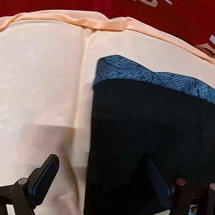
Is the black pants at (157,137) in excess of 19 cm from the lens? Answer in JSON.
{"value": false}

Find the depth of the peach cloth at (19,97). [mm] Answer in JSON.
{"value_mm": 166}

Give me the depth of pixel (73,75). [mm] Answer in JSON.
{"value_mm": 215}

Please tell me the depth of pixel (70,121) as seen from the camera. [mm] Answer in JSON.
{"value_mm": 192}

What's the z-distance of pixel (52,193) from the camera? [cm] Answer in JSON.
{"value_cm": 14.8}

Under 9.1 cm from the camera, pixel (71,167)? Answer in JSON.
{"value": false}

